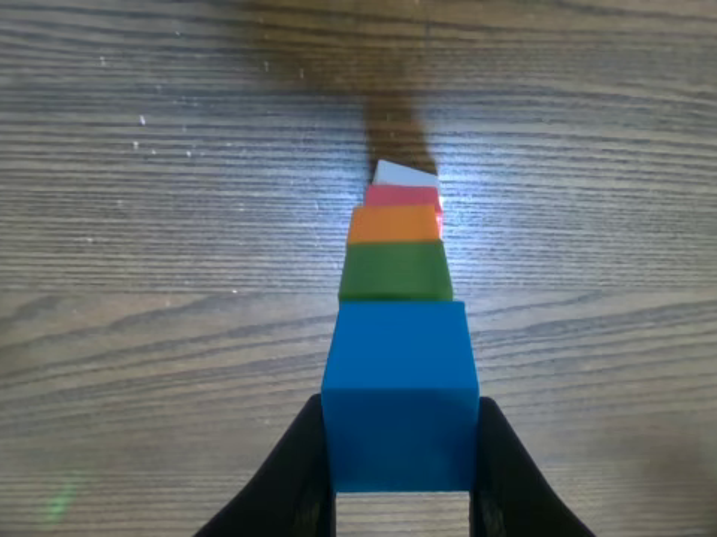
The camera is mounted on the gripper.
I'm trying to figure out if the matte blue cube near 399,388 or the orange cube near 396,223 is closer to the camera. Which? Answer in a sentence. The matte blue cube is nearer the lens.
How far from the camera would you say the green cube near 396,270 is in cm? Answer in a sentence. The camera is 12.1 centimeters from the green cube near 396,270.
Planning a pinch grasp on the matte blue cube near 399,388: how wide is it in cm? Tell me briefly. Around 2.5 centimeters across.
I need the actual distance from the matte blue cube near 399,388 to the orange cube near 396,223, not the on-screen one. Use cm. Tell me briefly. 6.7 centimeters or so.
